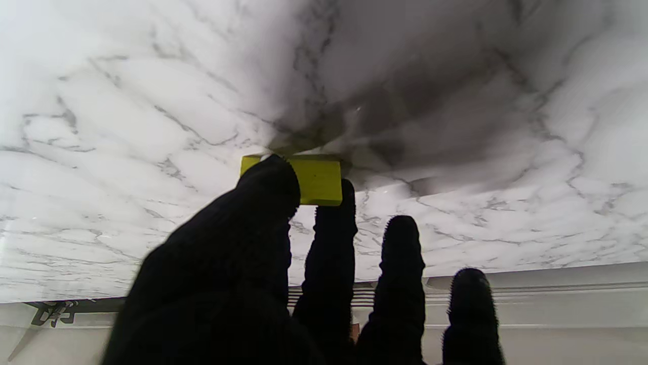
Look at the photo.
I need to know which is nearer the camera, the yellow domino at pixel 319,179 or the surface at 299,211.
yellow domino at pixel 319,179
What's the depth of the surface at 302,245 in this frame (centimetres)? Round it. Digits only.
26
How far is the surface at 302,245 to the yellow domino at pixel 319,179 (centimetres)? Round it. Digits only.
14
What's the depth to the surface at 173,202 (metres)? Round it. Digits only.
0.16
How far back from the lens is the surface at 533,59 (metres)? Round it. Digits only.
0.08
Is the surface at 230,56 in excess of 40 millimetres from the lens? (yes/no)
Yes
